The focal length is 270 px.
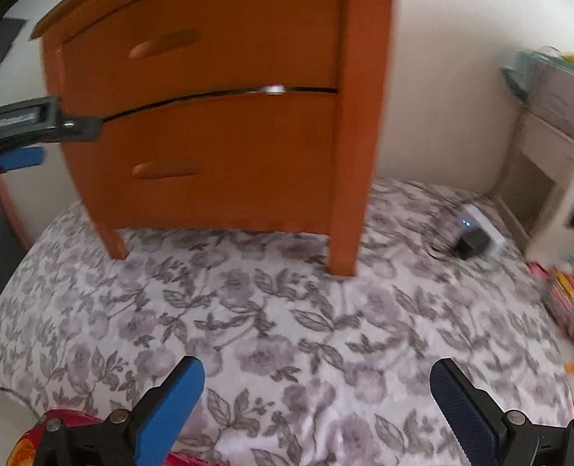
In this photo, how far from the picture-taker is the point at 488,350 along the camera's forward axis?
0.28 m

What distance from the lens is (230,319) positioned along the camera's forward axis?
352 millimetres

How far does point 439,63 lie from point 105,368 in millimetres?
831

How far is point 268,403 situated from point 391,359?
16.1cm

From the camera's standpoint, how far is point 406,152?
60.3cm

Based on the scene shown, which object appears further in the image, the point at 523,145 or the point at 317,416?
the point at 523,145

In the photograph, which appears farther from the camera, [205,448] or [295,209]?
[295,209]

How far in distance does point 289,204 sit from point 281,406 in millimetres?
238

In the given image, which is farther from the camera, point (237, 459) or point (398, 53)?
point (398, 53)

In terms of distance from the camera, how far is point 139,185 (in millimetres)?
336

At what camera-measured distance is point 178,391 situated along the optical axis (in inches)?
3.28

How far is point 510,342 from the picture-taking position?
0.28 m

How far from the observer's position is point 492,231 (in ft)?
1.36

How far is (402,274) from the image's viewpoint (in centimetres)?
39.8

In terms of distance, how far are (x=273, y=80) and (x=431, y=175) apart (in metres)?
0.54

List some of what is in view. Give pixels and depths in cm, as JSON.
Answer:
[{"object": "flowered bedspread", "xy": [288, 303], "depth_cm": 36.8}]

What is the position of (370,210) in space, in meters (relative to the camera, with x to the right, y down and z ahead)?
(0.167, -0.049, 0.531)

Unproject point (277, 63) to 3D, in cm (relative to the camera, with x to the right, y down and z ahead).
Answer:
(-1.3, -17.3, 23.6)
